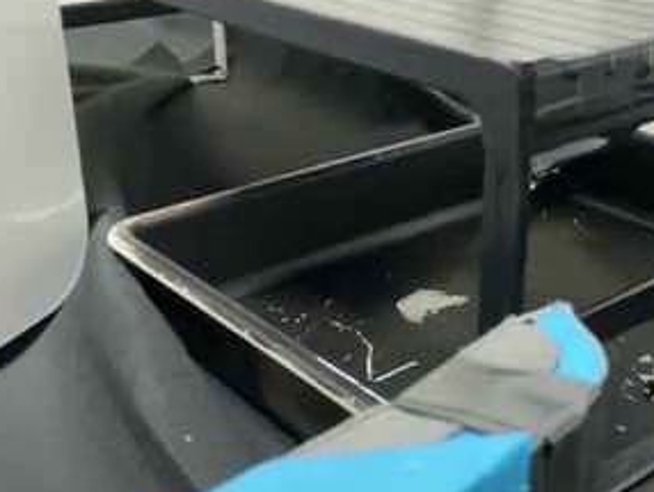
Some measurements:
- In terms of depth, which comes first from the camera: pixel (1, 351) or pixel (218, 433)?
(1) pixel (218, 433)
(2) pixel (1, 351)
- 1
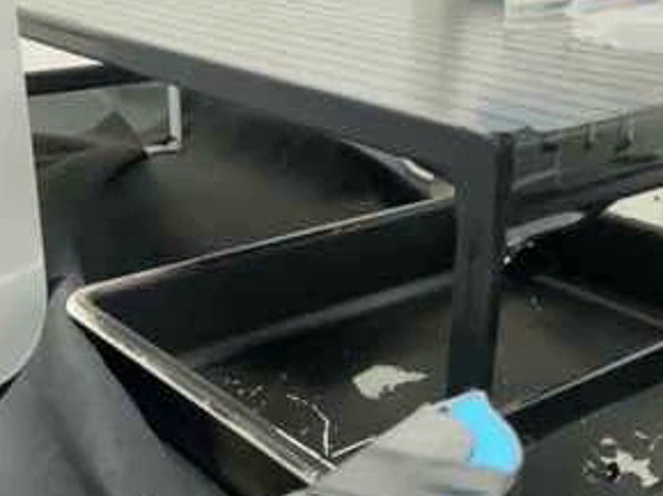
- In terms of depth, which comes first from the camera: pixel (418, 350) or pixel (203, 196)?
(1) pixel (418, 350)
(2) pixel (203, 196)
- 1
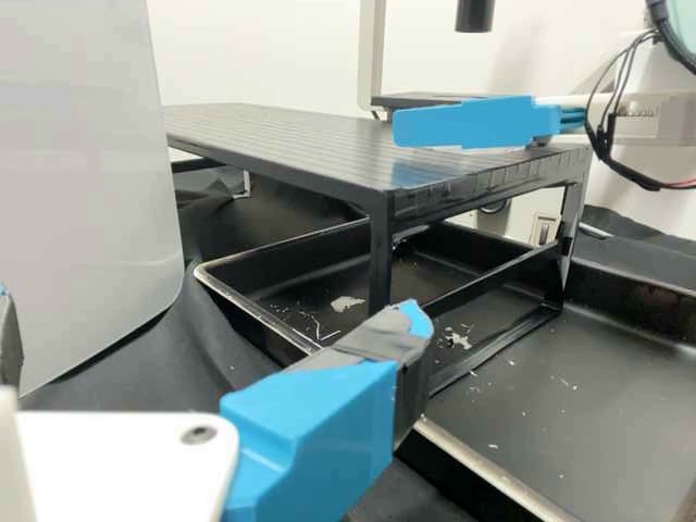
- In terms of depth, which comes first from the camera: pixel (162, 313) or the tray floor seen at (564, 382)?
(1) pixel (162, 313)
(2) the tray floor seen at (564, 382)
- 2
